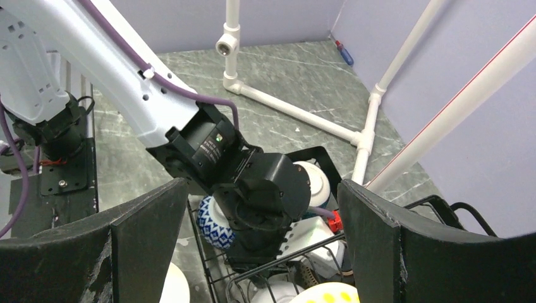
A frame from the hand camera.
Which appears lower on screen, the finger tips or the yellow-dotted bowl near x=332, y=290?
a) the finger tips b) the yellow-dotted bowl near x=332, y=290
b)
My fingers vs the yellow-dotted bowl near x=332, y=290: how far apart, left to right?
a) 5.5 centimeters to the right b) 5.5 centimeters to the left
a)
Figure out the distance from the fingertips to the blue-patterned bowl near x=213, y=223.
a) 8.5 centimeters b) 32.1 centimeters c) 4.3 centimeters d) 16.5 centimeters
b)
